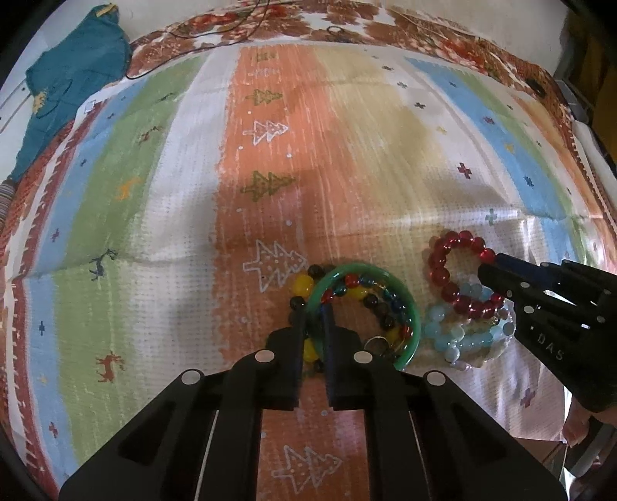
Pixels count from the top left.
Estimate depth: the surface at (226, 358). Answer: 5.0 inches
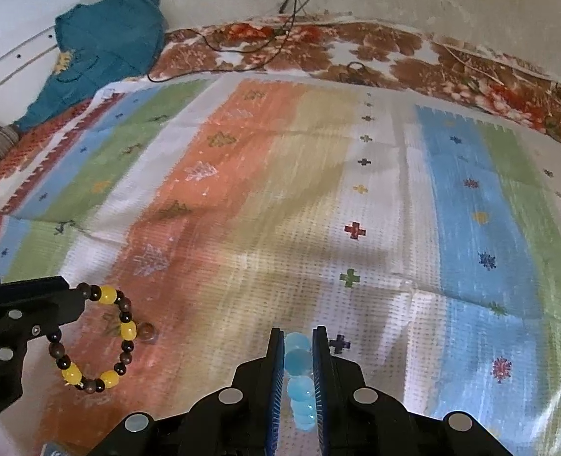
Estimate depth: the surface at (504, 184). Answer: 13.2 inches
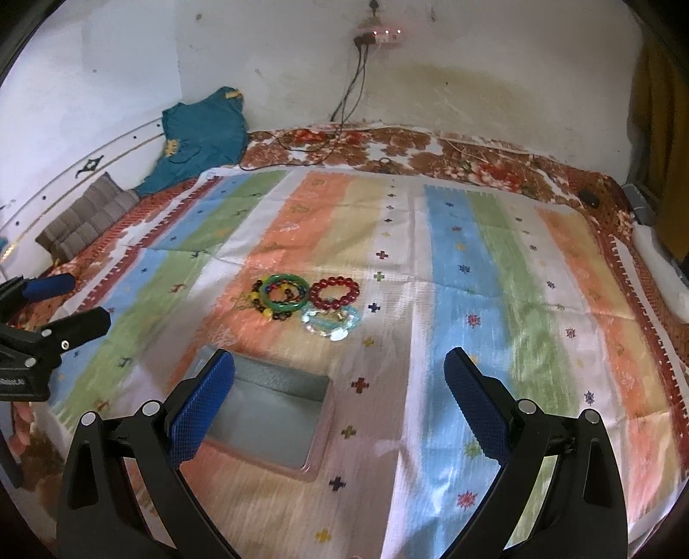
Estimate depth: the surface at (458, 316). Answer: 13.4 inches
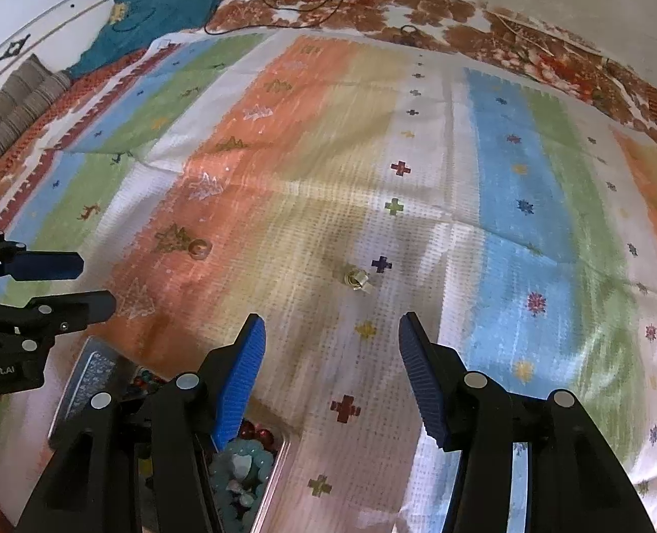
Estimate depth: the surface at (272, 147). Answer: 12.6 inches
